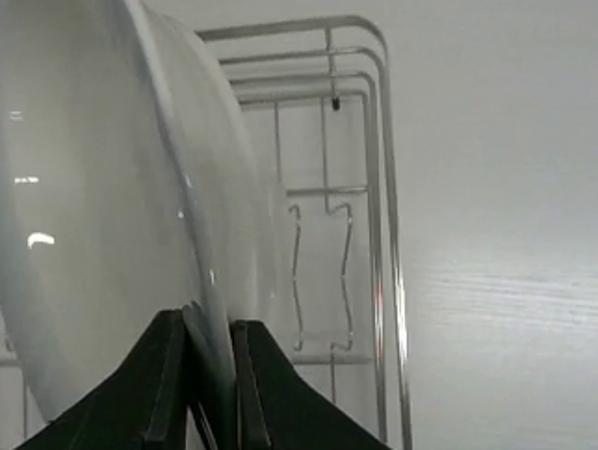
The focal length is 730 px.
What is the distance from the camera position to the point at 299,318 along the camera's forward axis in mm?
485

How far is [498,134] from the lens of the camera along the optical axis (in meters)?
0.485

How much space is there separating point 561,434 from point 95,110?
37.6cm

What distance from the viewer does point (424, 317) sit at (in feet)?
1.569

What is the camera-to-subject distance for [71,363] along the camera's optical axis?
0.210m

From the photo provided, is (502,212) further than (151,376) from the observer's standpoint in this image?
Yes

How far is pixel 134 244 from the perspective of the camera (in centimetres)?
19.3

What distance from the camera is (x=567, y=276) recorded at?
0.472 metres

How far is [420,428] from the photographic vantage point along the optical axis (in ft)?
1.548

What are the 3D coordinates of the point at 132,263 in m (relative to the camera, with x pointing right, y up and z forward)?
(-0.045, -0.010, 0.194)

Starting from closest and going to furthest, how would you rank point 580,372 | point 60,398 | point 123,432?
1. point 123,432
2. point 60,398
3. point 580,372

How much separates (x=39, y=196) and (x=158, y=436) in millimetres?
151

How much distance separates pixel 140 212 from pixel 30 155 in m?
0.052

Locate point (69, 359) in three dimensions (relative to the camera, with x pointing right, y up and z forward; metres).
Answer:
(-0.068, -0.040, 0.211)

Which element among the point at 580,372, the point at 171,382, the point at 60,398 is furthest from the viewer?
the point at 580,372

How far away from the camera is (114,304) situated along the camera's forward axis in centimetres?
20.2

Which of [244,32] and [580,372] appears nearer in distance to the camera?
[580,372]

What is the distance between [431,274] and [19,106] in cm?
32.1

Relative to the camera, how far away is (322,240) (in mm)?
490

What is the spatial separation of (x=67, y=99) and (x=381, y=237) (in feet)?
1.009

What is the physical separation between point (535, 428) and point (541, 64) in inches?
9.02

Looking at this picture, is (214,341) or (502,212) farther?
(502,212)

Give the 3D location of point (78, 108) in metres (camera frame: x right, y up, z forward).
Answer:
(-0.064, 0.033, 0.205)
